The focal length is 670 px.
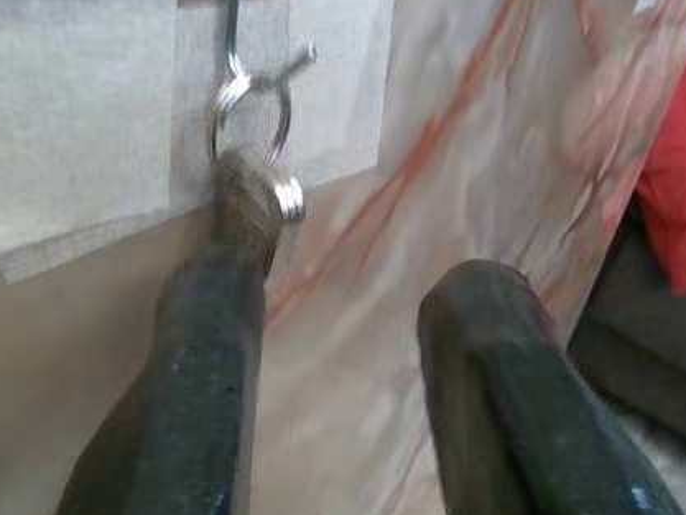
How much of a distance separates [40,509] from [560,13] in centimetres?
20.1

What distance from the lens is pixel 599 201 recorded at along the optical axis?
1.372 ft

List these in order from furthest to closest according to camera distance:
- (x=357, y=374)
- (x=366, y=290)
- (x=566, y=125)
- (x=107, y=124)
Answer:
(x=566, y=125), (x=357, y=374), (x=366, y=290), (x=107, y=124)

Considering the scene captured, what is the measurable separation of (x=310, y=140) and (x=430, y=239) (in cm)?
8.5

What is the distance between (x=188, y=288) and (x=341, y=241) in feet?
0.232

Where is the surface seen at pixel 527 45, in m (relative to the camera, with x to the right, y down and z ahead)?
(0.055, -0.064, 0.206)

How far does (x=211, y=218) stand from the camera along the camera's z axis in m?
0.117

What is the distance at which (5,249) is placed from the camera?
0.281 ft

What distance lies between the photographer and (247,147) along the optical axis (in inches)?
4.33

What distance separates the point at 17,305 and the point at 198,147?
0.037m

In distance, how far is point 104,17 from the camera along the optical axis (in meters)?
0.084

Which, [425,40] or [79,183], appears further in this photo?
[425,40]

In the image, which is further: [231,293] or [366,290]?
[366,290]

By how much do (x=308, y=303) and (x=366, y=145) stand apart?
4.0 centimetres

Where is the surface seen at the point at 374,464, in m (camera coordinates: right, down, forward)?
(0.012, 0.083, 0.267)

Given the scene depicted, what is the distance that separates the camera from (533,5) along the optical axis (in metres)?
0.197

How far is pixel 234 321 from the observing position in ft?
0.285

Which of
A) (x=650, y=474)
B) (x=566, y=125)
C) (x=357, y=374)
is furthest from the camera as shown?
(x=566, y=125)

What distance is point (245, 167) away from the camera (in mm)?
106

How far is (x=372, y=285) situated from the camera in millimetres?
188

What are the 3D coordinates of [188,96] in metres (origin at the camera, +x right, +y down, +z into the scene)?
(-0.024, -0.024, 0.101)

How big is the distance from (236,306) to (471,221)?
0.155 meters

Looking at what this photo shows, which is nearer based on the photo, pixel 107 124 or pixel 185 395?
pixel 185 395
